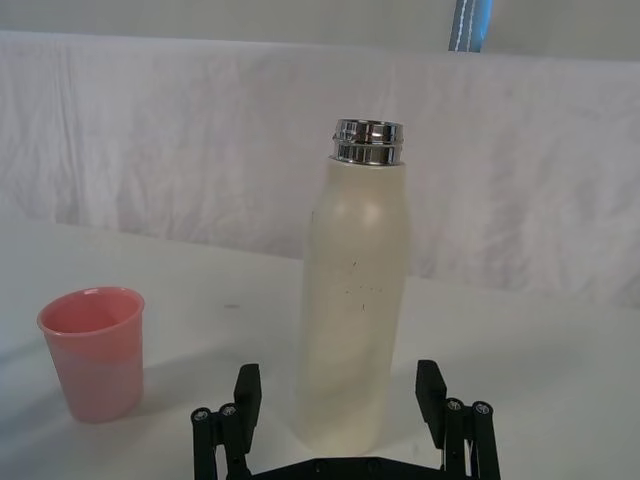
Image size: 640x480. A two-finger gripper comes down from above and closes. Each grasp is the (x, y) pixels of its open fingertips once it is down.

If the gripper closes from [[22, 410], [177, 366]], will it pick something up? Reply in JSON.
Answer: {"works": false, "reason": "misses"}

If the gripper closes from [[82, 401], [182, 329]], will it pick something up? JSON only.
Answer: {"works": false, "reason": "slips"}

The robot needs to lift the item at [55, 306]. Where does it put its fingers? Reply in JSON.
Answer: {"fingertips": [[26, 360], [161, 328]]}

